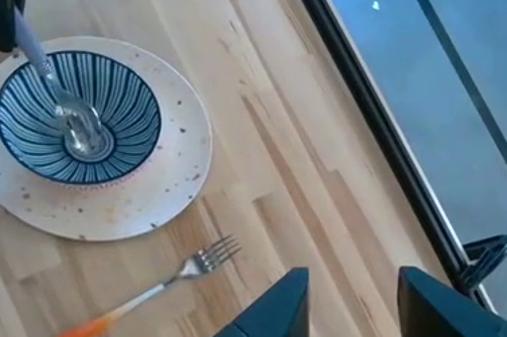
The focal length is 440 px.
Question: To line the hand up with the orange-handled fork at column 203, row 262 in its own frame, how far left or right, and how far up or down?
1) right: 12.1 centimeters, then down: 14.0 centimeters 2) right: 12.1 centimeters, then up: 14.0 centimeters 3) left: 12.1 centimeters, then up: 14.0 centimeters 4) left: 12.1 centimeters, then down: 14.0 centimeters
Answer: 4

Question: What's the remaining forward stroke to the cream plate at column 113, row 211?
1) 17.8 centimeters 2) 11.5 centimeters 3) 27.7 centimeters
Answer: 3

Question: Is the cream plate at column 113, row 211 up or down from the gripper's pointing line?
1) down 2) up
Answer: 1

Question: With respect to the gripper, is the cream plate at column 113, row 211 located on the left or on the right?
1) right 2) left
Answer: 2

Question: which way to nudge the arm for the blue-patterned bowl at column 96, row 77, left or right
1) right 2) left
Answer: 2

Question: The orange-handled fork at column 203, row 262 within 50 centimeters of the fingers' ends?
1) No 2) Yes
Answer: 2

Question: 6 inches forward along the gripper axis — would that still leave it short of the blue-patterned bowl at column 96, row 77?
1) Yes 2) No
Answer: 1

